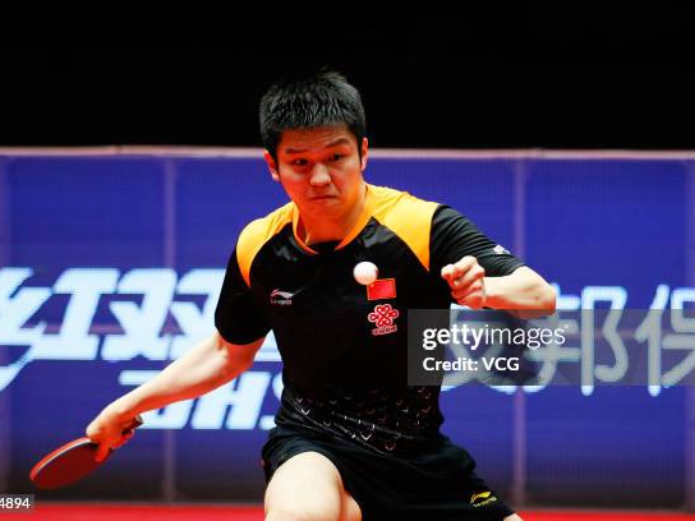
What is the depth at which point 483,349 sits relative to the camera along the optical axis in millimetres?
10674

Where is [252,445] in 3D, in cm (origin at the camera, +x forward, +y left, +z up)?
(1127, 44, -86)

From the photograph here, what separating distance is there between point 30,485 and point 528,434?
7.63ft

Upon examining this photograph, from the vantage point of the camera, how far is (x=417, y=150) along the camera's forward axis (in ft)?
39.2

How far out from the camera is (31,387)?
1126 centimetres

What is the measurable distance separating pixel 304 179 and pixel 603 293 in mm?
5853

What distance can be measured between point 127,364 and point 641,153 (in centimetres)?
255

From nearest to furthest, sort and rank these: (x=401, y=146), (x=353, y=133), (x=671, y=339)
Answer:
1. (x=353, y=133)
2. (x=671, y=339)
3. (x=401, y=146)

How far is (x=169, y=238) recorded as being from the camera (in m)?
11.3

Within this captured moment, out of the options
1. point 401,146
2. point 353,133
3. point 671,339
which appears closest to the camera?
point 353,133

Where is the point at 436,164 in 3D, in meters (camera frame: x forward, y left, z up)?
(11.24, -0.41, 0.45)

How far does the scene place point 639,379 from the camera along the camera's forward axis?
10.7m

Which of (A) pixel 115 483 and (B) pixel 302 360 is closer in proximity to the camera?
(B) pixel 302 360

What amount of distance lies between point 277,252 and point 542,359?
522 centimetres

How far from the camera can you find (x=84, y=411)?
37.1ft

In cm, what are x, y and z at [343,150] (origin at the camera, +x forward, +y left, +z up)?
(543, 1, 25)

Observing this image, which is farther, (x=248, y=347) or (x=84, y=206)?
(x=84, y=206)

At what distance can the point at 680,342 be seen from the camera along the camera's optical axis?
10.7 m

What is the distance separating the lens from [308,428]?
559 cm

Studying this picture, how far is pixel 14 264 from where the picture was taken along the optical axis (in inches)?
443

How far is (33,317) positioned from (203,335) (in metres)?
0.79

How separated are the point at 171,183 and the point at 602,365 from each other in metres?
2.20
